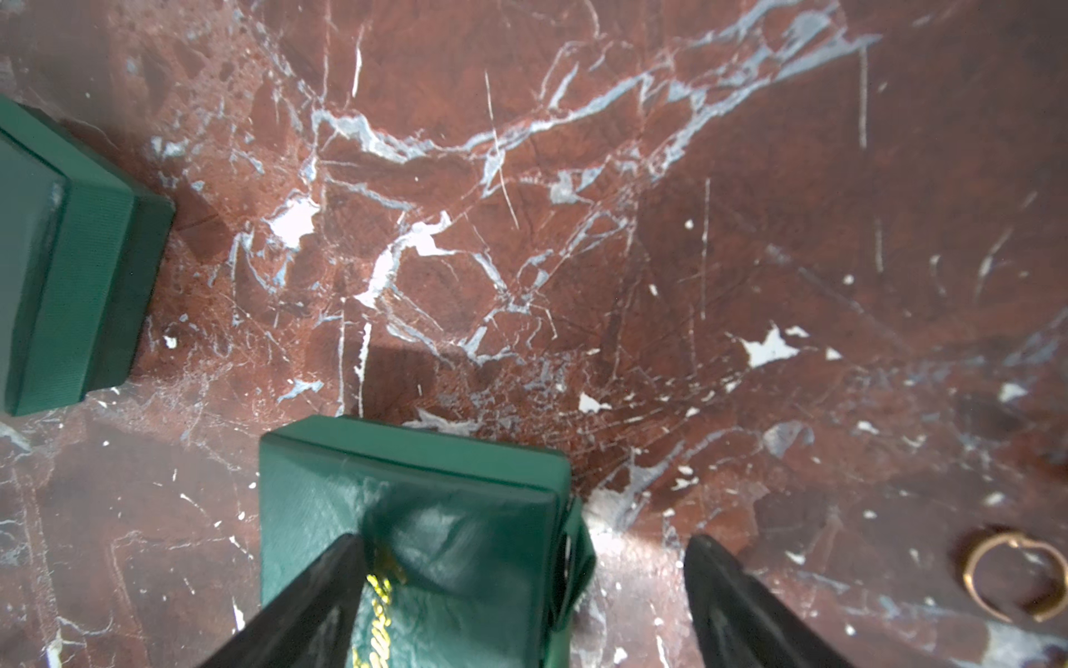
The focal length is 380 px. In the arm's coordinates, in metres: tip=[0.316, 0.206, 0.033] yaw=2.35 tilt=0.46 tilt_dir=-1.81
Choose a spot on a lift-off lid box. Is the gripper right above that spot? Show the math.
Lift-off lid box: at (416, 520)
Where the gripper would land: (522, 550)
Gap right in the picture ≈ -0.026 m
Gap up in the picture ≈ 0.008 m
Picture right, in the arm's axes = (cos(yaw), sin(yaw)) = (cos(2.35), sin(2.35)) = (-0.703, 0.711)
Picture up, in the arm's axes = (-sin(yaw), cos(yaw)) = (-0.711, -0.703)
Move = gap right × picture right + gap up × picture up = -0.026 × (-0.703, 0.711) + 0.008 × (-0.711, -0.703) = (0.013, -0.024) m
Goal = tip + move = (0.316, 0.206) + (0.013, -0.024) = (0.329, 0.182) m
Distance to move = √(0.013² + (-0.024)²) = 0.027 m
Lined up (within 0.02 m)? 0.027 ≥ 0.02, so no
